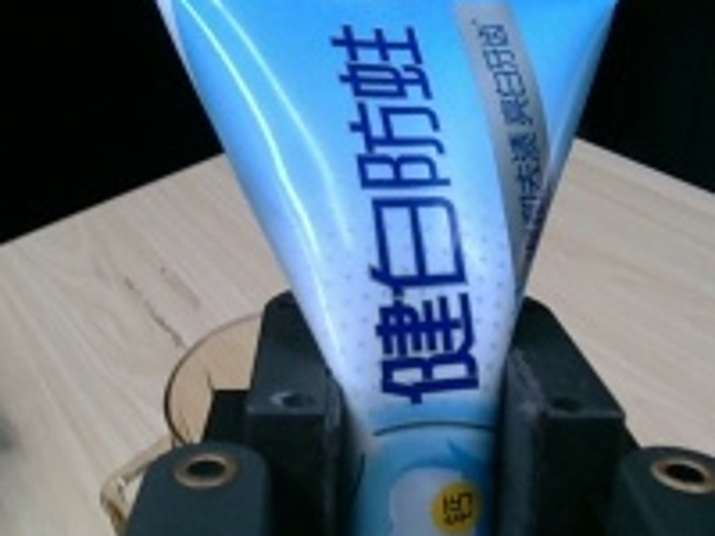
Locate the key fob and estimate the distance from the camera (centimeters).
I don't see the key fob anywhere in the frame.

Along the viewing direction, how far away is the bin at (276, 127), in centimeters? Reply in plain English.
I can't find the bin in this picture.

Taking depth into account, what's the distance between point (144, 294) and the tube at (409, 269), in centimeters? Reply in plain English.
Going straight from point (144, 294) to the tube at (409, 269) covers 42.3 centimeters.

